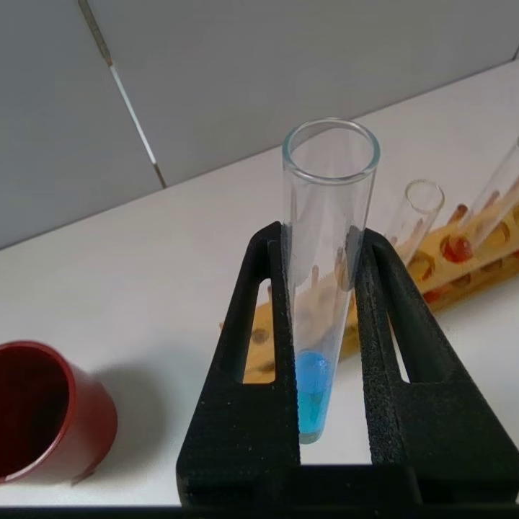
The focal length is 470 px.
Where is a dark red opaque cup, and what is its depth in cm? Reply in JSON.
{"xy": [24, 426], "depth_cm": 33.6}
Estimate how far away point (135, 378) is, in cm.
36.9
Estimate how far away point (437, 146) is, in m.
0.46
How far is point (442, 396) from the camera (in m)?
0.08
